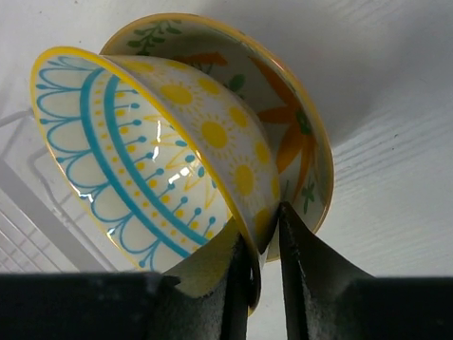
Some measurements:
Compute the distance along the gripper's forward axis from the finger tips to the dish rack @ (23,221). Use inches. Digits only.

4.3

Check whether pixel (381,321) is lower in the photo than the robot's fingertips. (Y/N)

Y

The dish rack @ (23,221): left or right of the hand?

left

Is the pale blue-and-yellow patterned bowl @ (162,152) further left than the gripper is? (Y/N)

Y

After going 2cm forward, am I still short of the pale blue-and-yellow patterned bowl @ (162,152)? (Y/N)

Y

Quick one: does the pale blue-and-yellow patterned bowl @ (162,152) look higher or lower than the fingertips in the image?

higher

